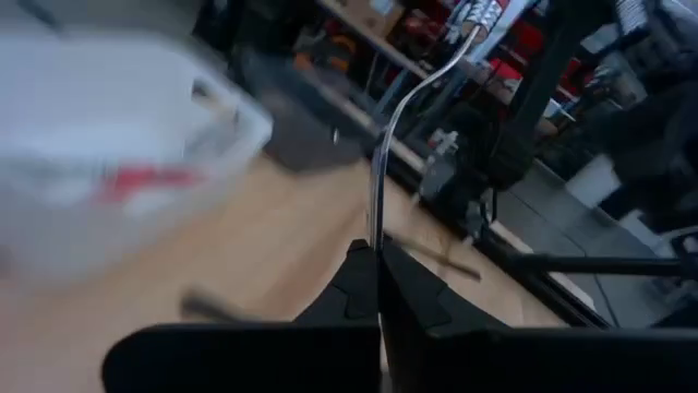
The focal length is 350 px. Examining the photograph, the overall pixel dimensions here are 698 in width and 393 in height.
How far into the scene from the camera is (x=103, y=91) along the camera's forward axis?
29.9 centimetres

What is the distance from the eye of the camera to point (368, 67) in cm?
273.3

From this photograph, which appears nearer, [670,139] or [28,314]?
[28,314]

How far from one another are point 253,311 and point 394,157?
417mm

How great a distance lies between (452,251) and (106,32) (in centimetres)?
240.8

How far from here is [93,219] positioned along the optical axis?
0.203 m

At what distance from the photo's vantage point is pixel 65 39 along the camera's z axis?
0.259 metres

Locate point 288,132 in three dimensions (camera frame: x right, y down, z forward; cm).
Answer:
(-8.9, -9.6, 49.8)

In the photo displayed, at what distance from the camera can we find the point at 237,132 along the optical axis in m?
0.329

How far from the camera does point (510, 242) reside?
636mm

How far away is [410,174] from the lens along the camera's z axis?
1.986 feet

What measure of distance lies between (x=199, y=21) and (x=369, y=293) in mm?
3209

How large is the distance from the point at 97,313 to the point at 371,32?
2597 millimetres

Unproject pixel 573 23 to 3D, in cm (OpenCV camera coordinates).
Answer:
(31.8, -25.4, 50.1)

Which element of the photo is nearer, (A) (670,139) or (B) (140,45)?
(A) (670,139)

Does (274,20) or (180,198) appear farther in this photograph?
(274,20)

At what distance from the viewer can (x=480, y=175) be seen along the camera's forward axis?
53.6 centimetres

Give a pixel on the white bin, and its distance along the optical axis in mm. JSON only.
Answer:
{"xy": [120, 153], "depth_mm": 300}
